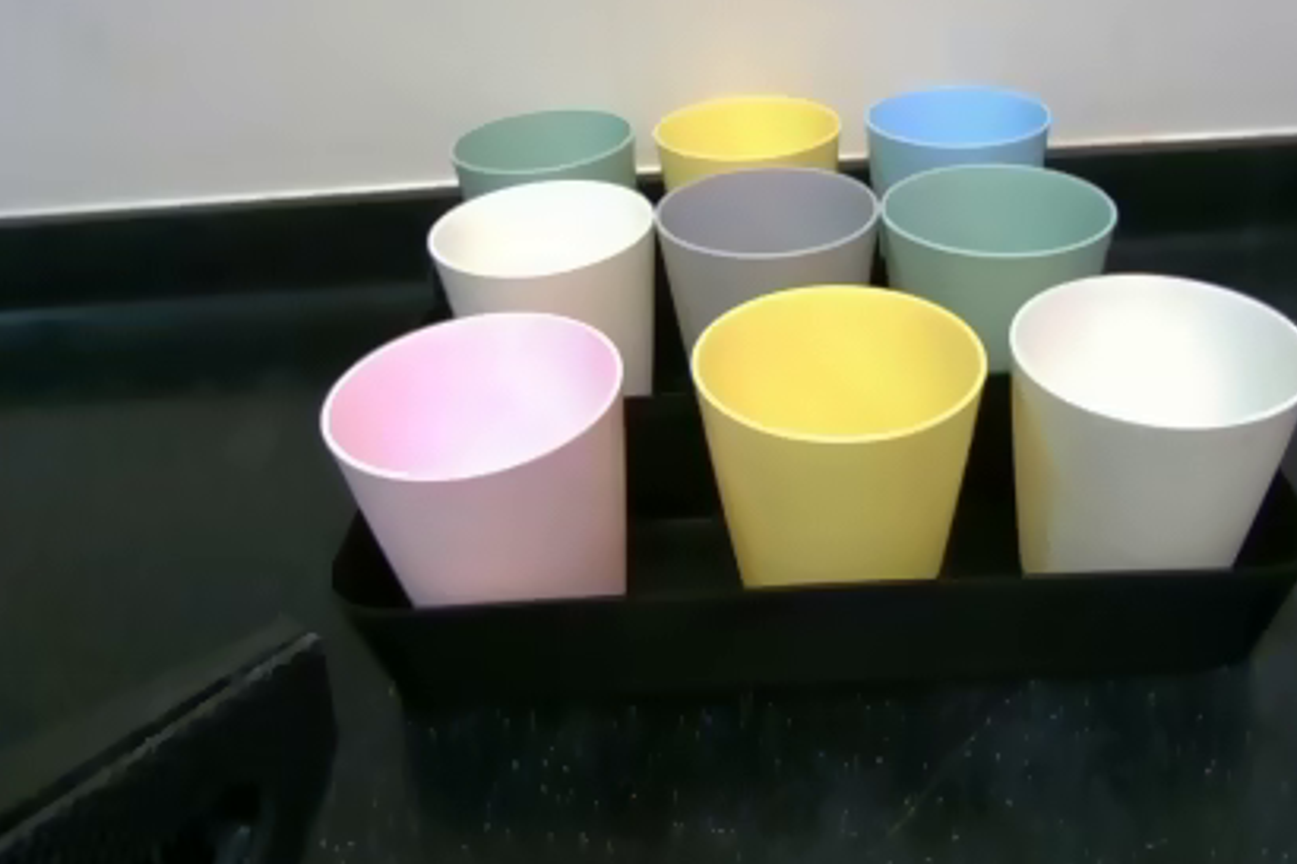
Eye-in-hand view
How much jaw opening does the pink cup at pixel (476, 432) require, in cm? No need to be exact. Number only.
7
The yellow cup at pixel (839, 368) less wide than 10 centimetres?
Yes.
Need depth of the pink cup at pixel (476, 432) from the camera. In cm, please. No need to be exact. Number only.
30
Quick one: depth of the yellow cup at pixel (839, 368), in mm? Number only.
298
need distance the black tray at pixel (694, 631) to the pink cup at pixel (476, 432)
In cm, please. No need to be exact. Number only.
9
